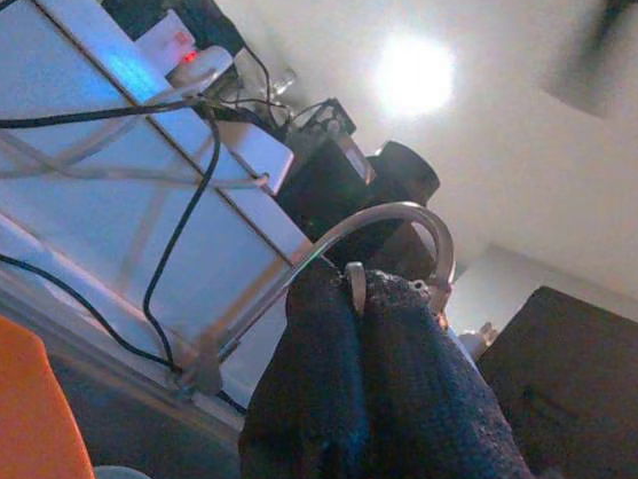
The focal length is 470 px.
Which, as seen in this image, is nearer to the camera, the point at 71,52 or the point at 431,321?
the point at 431,321

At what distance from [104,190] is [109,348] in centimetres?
16.7

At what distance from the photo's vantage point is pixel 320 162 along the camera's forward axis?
699mm

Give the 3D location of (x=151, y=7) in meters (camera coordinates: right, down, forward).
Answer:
(-0.176, -0.243, 0.483)

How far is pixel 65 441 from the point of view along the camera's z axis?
0.17 m

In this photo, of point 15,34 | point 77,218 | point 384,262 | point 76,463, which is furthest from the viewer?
point 384,262

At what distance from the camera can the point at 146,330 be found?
20.72 inches

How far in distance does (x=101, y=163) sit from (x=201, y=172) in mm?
103

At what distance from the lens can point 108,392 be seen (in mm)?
443

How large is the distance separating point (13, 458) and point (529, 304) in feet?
2.15

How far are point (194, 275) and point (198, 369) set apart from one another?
11.2 cm

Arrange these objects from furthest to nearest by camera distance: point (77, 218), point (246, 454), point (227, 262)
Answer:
1. point (227, 262)
2. point (77, 218)
3. point (246, 454)

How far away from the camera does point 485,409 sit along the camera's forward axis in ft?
0.20

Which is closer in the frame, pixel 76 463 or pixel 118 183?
pixel 76 463

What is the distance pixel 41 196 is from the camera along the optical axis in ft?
1.44

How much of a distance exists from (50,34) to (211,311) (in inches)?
13.12

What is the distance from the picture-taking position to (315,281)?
88mm

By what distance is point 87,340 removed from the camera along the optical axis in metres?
0.45

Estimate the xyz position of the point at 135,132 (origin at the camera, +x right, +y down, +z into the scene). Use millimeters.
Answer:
(-186, -107, 461)

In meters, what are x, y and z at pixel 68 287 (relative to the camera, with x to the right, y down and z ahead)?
(-0.261, 0.050, 0.468)

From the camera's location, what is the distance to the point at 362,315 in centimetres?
8.0

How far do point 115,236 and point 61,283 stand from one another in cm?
7.1

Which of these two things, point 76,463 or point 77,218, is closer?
point 76,463
